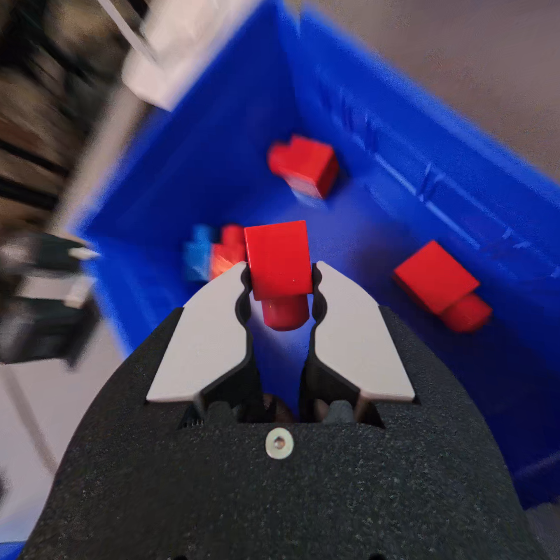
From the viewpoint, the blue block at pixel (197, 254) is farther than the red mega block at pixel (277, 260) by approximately 10.4 centimeters.
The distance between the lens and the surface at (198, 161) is 19.1 centimeters.
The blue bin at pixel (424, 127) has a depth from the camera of 10.6 centimeters.
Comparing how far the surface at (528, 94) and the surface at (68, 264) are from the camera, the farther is the surface at (68, 264).
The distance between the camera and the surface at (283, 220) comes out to 23.1 centimeters.
